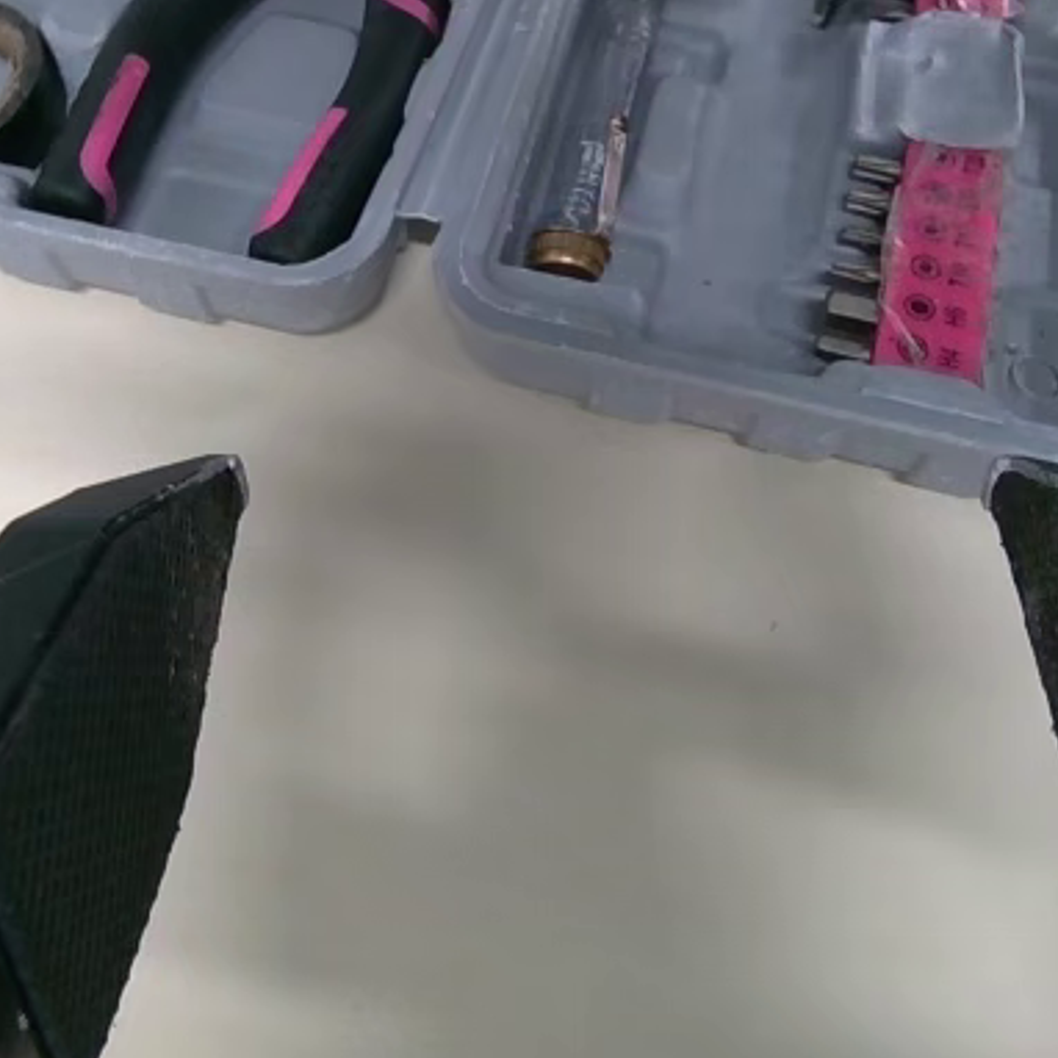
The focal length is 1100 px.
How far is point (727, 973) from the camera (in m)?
0.14
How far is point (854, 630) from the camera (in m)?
0.16
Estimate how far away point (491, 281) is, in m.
0.17
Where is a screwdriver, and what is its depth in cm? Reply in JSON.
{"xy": [574, 242], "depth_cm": 17.6}
